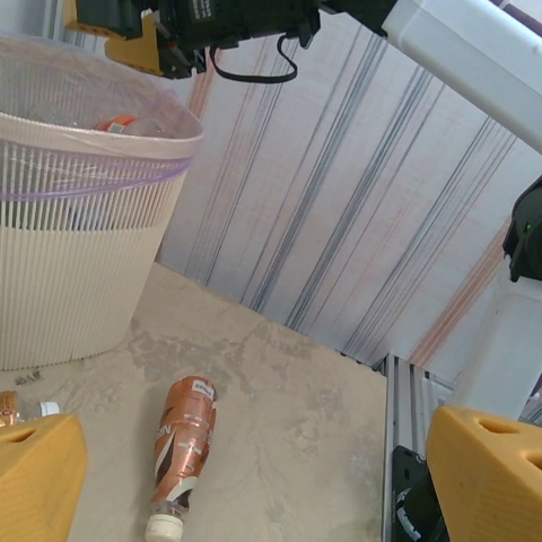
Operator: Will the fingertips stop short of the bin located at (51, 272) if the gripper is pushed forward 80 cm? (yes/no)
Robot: no
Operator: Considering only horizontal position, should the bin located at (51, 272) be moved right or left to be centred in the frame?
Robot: right
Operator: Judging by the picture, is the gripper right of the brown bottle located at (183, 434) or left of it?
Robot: right
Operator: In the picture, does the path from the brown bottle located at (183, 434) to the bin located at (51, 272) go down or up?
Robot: up
